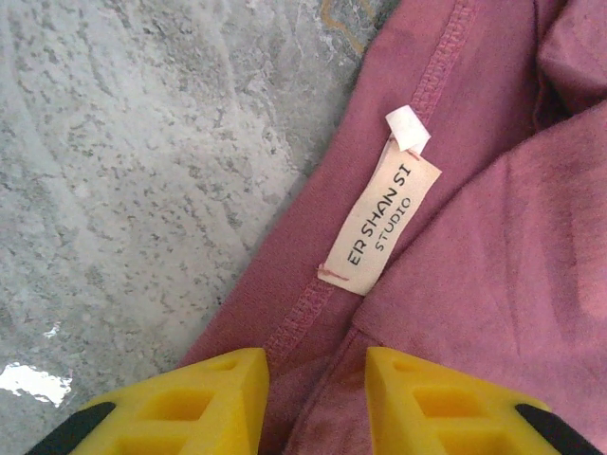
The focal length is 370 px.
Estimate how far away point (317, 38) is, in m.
0.091
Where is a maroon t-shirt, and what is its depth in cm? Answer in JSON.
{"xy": [493, 246], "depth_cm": 10.9}
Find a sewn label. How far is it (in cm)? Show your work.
Pixel: (379, 227)
Endpoints: (348, 290), (422, 124)
Size in pixels = sqrt((422 - 348)^2 + (290 - 124)^2) = 182 px
Physical size: about 4.8 cm
Distance = focal length * physical size / size in pixels = 370 * 4.8 / 182 = 9.8 cm
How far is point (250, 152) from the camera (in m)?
0.089
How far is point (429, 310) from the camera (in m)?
0.104
